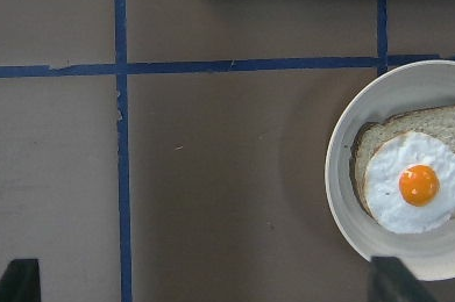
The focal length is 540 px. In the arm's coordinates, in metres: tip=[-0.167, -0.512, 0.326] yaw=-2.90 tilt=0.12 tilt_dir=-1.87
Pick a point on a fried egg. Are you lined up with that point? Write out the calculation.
Fried egg: pixel (414, 178)
Where the gripper would land: (152, 139)
Gap right in the image ≈ 0.225 m
Gap up in the image ≈ -0.038 m
Image right, in the arm's axes = (cos(yaw), sin(yaw)) = (cos(-2.90), sin(-2.90)) = (-0.971, -0.239)
Image up, in the arm's axes = (-sin(yaw), cos(yaw)) = (0.239, -0.971)
Move = gap right × image right + gap up × image up = 0.225 × (-0.971, -0.239) + (-0.038) × (0.239, -0.971) = (-0.228, -0.017) m
Target = tip + move = (-0.167, -0.512) + (-0.228, -0.017) = (-0.395, -0.529) m
Distance to move = √((-0.228)² + (-0.017)²) = 0.229 m
Lined up (within 0.02 m)? 0.229 ≥ 0.02, so no
